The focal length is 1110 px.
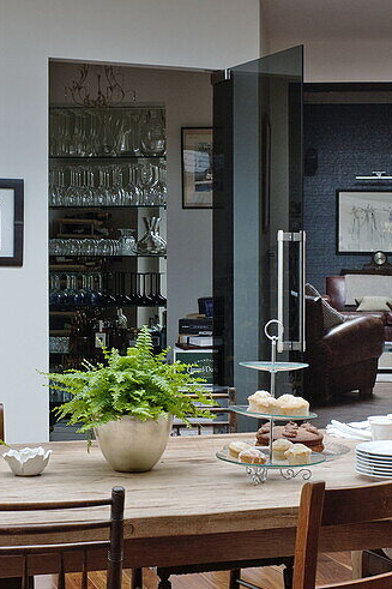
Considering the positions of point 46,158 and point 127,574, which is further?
point 46,158

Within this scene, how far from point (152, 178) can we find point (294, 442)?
466 cm

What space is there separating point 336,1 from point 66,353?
9.54ft

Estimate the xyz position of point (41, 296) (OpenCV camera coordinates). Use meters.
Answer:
(-0.79, 0.01, 5.70)

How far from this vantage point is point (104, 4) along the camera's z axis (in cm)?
578

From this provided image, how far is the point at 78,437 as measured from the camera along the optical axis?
6865 millimetres

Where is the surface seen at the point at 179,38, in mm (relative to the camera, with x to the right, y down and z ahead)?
(-90, -1375, 5949)

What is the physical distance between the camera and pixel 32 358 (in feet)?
18.7

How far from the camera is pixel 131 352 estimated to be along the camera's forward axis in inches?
105

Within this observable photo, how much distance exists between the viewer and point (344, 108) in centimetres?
1370

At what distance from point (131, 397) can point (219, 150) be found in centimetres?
364

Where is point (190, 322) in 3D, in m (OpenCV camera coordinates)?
(-0.04, 0.18, 7.33)

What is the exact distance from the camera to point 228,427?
4082 millimetres

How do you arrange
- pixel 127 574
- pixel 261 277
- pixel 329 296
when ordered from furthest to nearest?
pixel 329 296
pixel 261 277
pixel 127 574

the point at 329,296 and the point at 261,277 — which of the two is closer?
the point at 261,277

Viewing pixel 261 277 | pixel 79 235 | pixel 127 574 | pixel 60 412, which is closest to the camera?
pixel 60 412

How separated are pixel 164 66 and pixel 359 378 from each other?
4336 millimetres

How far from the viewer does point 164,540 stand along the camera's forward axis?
2362 millimetres

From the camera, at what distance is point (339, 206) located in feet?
45.0

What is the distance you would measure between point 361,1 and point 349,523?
15.3 ft

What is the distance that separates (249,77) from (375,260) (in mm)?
8217

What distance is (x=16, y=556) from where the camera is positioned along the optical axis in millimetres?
2144
